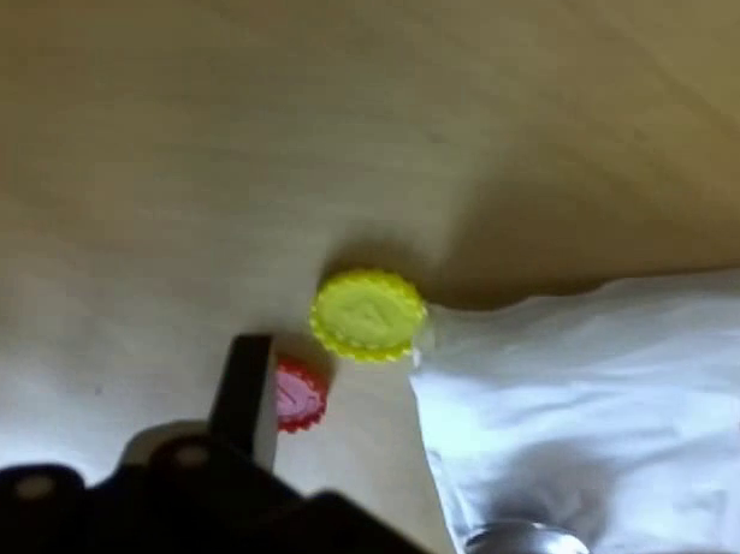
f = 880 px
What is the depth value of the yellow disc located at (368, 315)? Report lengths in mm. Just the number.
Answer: 245
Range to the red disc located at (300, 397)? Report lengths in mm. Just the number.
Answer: 276
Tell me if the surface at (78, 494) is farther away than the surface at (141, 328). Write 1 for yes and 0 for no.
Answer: 0
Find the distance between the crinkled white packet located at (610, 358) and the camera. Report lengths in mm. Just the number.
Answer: 246
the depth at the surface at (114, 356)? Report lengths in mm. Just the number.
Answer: 278
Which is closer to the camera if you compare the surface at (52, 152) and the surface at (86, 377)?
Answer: surface at (52, 152)
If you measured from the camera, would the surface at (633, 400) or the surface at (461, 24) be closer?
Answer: surface at (461, 24)
